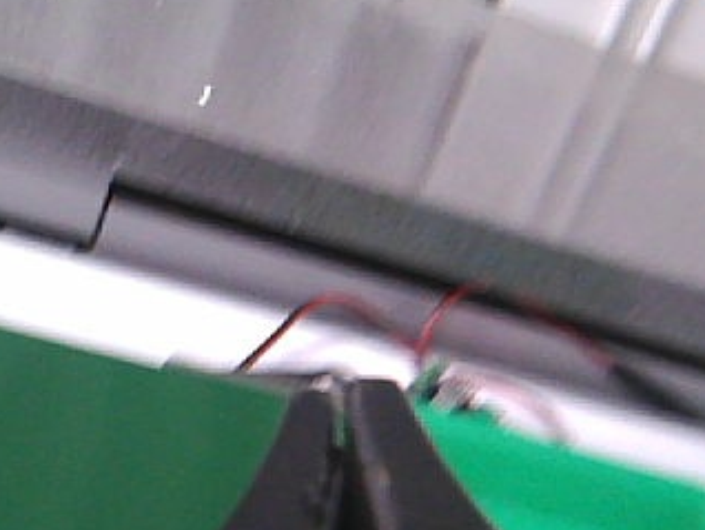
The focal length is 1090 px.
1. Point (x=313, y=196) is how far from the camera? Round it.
57 centimeters.
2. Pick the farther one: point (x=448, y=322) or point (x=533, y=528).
Point (x=448, y=322).
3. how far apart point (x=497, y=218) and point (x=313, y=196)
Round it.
10 centimeters.
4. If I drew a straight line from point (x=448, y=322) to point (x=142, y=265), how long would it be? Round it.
18 centimeters.
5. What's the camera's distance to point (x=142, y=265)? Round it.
60 centimeters.
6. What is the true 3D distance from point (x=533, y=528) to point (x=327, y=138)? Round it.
23 centimeters.
